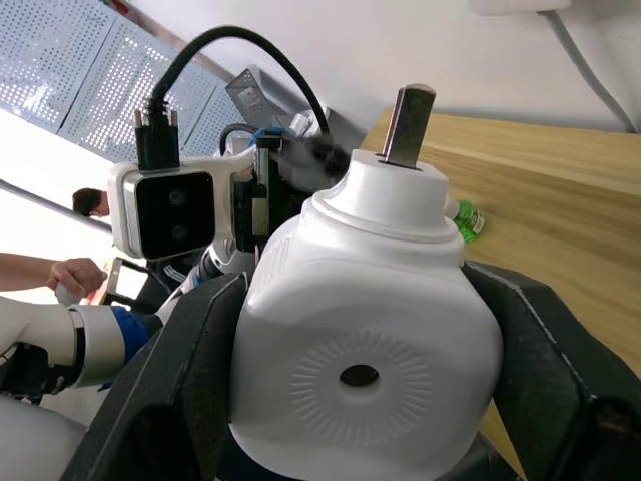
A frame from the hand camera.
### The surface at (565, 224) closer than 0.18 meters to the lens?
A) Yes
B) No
B

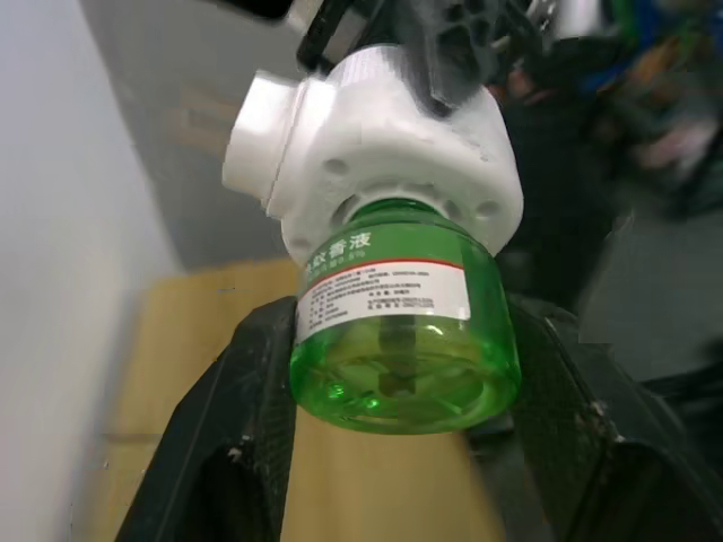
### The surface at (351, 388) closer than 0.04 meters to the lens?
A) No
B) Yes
A

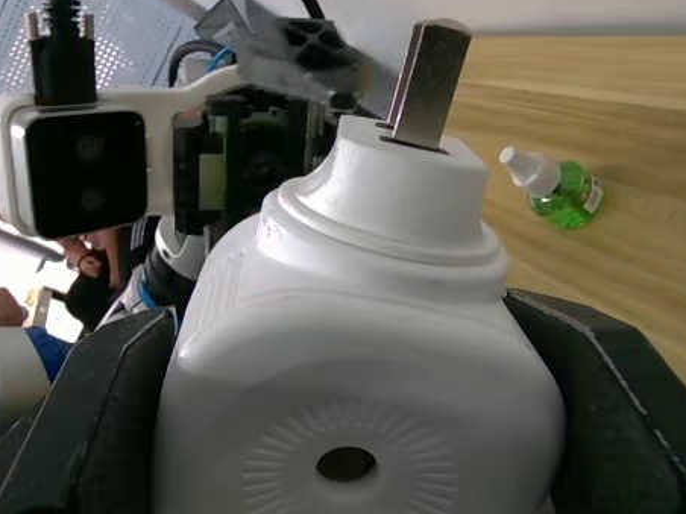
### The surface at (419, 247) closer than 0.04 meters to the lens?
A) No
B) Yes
A

